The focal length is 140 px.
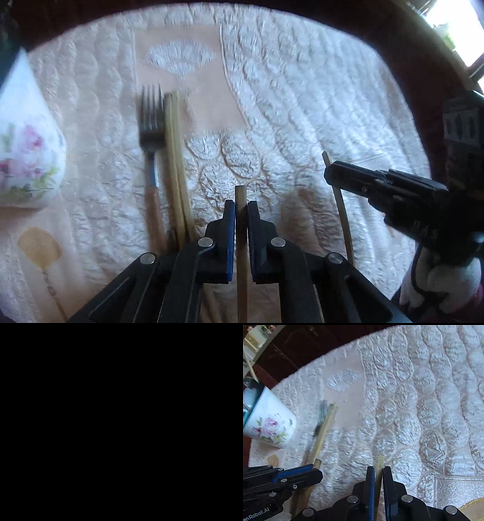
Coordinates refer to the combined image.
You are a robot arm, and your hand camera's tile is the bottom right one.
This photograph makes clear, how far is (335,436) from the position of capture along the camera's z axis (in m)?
0.212

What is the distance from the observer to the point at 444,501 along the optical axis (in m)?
0.097

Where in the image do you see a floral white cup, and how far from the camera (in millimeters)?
(269, 421), 239 millimeters

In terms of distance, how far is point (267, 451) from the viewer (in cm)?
32.5

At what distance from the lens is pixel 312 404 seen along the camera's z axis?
288mm

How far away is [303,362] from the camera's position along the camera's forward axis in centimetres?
102.5

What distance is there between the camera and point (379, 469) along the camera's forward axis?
12.0 cm

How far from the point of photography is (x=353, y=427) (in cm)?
20.1

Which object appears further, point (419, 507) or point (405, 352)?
point (405, 352)

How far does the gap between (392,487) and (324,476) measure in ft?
0.419

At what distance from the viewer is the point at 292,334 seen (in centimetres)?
77.8

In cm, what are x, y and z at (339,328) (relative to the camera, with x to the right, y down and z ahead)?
(-16.0, -58.6, 73.2)

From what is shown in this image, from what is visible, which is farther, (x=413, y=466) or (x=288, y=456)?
(x=288, y=456)

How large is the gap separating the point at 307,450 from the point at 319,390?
0.123 meters

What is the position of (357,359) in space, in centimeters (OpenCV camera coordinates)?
(-1.2, -11.2, 23.2)

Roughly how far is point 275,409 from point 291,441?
0.252ft

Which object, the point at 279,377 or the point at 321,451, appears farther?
the point at 279,377
